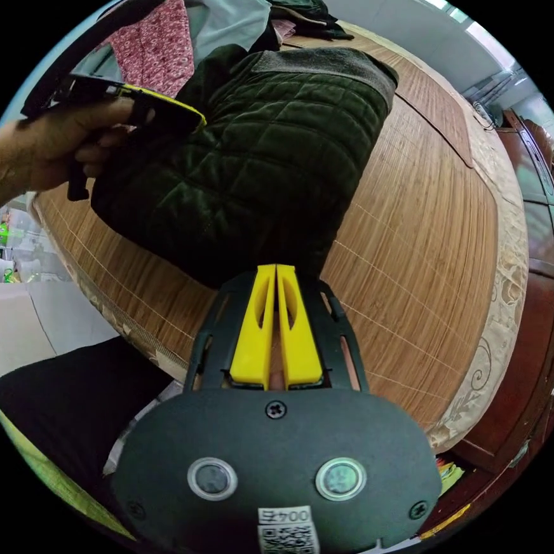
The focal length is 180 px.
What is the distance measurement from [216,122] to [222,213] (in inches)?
4.07

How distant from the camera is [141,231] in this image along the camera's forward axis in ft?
0.40

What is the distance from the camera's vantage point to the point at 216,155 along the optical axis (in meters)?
0.13

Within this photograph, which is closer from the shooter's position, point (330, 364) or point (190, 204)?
point (330, 364)

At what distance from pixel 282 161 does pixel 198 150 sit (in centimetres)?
7.8

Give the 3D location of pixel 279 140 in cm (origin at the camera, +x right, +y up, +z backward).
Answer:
(0.2, 11.2, -12.0)

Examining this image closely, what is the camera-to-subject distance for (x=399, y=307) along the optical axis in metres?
0.20

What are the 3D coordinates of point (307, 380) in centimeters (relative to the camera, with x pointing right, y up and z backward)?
(1.1, -3.8, -5.8)

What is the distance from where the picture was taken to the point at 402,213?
207mm

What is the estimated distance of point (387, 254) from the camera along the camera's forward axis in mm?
204

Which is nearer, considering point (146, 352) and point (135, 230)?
point (135, 230)

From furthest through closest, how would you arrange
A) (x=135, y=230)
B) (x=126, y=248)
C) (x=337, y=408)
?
(x=126, y=248) > (x=135, y=230) > (x=337, y=408)

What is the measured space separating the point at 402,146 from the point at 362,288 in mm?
268

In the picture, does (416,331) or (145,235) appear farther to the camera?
(416,331)

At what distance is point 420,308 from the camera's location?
20.9 centimetres

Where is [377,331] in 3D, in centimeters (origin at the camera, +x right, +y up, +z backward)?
(13.1, -7.2, -20.2)

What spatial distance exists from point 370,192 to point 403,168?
10.2 centimetres

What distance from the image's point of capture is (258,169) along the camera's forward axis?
0.12 m

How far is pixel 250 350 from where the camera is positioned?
0.07 metres

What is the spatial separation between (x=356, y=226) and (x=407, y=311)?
0.14 metres

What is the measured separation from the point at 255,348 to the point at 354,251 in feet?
0.58

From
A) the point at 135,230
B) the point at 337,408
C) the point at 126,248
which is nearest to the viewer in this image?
the point at 337,408

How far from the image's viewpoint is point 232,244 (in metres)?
0.13
